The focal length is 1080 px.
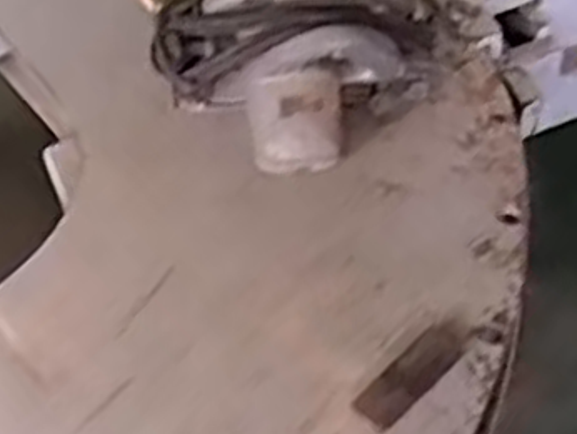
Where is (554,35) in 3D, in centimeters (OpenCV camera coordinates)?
(35.0, -23.8, 138.4)

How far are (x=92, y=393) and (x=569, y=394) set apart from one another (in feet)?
2.269

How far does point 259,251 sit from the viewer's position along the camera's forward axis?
1.138 m

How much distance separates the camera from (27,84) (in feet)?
4.814

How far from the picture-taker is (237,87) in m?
1.231

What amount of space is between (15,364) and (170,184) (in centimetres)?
25.0

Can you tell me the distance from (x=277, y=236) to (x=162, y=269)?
0.123 metres

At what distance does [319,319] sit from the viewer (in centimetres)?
108.6

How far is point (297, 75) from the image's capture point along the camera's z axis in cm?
115.2

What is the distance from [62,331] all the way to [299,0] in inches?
16.37

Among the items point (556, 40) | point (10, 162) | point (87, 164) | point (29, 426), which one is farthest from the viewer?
point (10, 162)

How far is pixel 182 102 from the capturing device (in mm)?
1241

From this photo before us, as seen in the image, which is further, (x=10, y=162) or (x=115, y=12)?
(x=10, y=162)

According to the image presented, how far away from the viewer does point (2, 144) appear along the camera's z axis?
6.304ft

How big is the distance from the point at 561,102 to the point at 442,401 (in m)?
0.601

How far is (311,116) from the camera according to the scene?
115.8 cm

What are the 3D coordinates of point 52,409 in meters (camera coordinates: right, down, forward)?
(-0.221, 0.180, 1.051)

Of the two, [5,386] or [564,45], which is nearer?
[5,386]

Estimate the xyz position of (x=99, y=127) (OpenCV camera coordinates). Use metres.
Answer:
(-0.216, -0.103, 1.255)

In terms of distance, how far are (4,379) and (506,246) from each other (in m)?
0.515

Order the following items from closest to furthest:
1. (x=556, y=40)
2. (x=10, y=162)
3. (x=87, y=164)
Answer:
(x=87, y=164) → (x=556, y=40) → (x=10, y=162)

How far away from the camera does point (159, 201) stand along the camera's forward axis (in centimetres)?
118.6
